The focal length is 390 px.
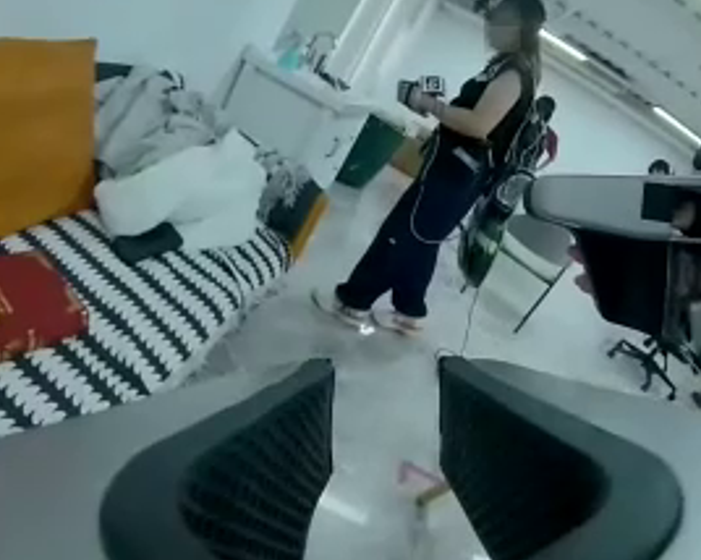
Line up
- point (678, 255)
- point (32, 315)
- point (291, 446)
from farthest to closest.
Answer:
point (32, 315)
point (678, 255)
point (291, 446)

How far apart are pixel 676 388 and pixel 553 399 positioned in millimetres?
3067

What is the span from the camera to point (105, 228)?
0.839 meters

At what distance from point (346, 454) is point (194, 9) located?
5.163ft

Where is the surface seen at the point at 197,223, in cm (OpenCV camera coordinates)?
(-38.1, -12.8, 95.2)

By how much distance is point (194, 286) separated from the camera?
2.883 feet

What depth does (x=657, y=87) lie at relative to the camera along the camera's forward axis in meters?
3.675

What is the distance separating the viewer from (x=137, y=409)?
0.295 feet

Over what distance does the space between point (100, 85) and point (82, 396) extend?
752 millimetres

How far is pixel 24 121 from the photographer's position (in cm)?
59.7

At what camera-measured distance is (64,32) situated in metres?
0.704

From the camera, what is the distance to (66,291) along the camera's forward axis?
613mm

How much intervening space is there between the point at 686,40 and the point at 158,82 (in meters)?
4.488

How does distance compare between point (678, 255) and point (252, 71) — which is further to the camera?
point (252, 71)

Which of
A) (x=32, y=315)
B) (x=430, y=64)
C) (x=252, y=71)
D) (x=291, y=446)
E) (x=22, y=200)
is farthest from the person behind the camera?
(x=430, y=64)

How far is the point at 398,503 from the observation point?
124.0cm

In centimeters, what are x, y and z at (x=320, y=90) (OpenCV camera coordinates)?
(-13.7, -78.3, 151.3)

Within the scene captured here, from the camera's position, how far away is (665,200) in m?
0.165

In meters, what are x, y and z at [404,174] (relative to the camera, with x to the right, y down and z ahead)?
(0.576, -1.127, 4.107)

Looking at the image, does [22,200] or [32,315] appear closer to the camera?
[32,315]

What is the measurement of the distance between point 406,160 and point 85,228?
363.2cm

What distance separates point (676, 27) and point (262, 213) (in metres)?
4.118

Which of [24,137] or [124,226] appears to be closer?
[24,137]
